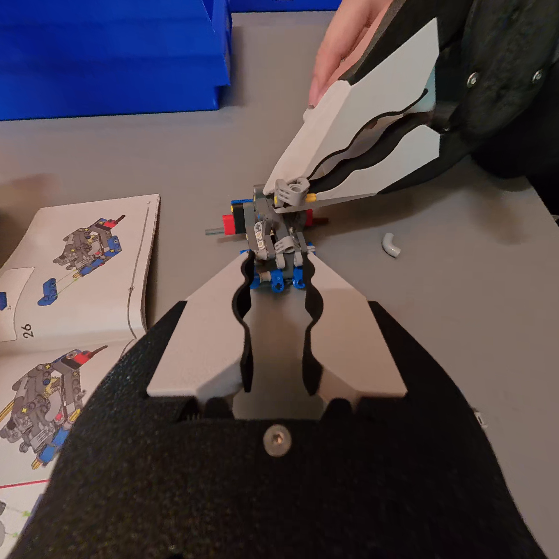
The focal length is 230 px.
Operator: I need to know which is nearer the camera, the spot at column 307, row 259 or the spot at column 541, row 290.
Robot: the spot at column 307, row 259
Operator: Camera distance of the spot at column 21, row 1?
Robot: 17.9 cm
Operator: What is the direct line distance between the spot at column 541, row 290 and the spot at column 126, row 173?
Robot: 37.0 cm
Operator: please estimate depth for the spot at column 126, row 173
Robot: 23.0 cm
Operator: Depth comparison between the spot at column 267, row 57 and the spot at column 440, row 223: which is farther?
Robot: the spot at column 267, row 57
